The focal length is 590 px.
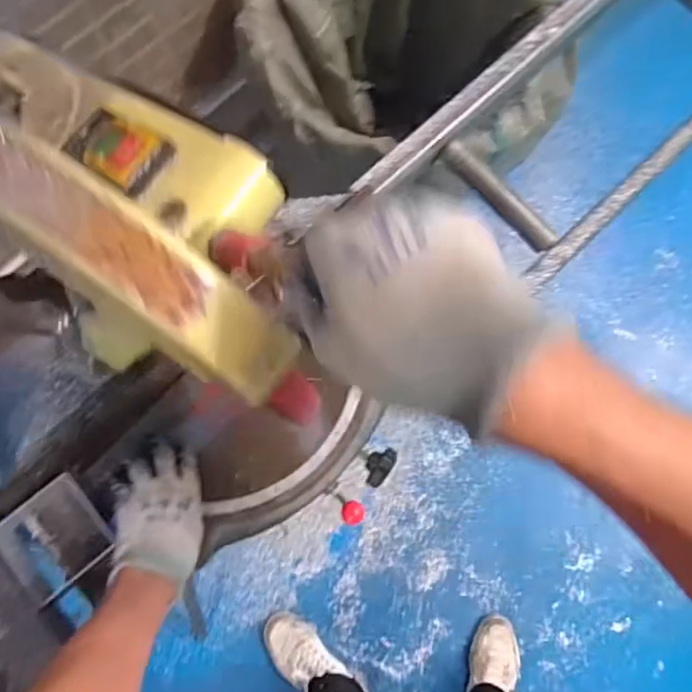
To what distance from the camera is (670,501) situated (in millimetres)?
224

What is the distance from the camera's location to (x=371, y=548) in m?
1.346

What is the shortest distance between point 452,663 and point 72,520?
3.115 ft

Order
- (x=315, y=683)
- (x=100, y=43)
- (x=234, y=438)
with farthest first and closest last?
(x=315, y=683) → (x=100, y=43) → (x=234, y=438)

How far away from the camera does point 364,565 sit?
1337 millimetres

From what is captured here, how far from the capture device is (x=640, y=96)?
59.25 inches

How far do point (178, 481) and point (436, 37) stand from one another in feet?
3.411

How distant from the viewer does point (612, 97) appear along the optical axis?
1.526m

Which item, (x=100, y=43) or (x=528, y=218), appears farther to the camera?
(x=100, y=43)

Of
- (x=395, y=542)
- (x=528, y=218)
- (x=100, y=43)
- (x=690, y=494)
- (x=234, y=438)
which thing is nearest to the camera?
(x=690, y=494)

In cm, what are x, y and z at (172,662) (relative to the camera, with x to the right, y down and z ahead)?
(-37.7, 68.7, 128.0)

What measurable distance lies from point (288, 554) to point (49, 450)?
0.765 m

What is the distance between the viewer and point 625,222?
1.458 meters

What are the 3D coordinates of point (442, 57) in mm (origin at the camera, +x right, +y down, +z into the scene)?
(204, -607, 1241)

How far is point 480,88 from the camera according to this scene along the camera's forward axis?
0.803 metres

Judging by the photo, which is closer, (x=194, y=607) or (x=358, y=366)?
(x=358, y=366)

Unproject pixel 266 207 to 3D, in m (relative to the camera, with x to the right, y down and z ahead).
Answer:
(-0.064, -0.111, 0.473)

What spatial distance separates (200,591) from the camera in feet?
4.260

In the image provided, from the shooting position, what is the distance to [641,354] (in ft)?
4.770

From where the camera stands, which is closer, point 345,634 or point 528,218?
point 528,218

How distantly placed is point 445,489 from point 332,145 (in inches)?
32.70

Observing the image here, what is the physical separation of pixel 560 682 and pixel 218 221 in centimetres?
130.0

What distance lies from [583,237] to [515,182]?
0.798m
